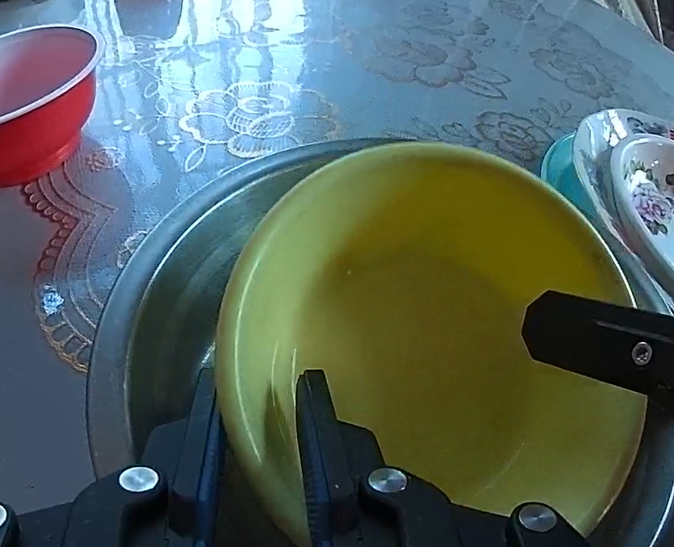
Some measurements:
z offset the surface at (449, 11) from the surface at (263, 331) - 13 inches
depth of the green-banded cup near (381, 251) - no green-banded cup visible
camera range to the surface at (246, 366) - 4 inches
